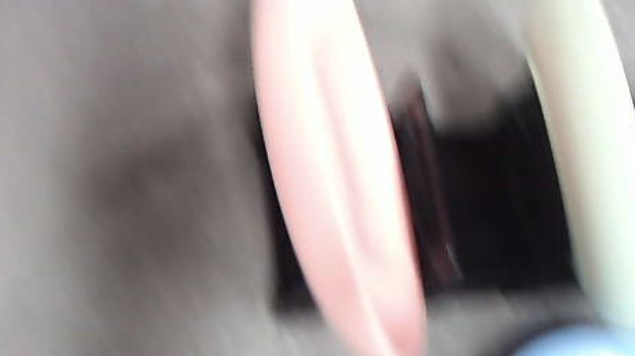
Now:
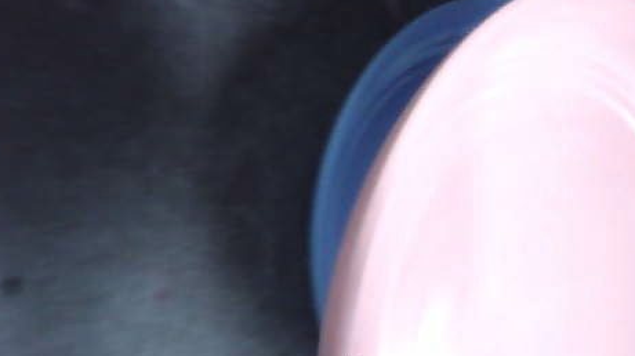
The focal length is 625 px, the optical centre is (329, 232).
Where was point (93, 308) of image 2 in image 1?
out of view
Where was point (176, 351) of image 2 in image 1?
out of view
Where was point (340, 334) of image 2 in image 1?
moved
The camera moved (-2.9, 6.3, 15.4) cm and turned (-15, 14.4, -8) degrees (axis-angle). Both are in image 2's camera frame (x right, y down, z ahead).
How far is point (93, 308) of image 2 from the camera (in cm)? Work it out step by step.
Same point in image 1: out of view, so can't triangulate
Estimated depth ≈ 19.3 cm
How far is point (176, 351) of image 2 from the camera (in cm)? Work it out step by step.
Same point in image 1: out of view, so can't triangulate
Estimated depth ≈ 20.7 cm
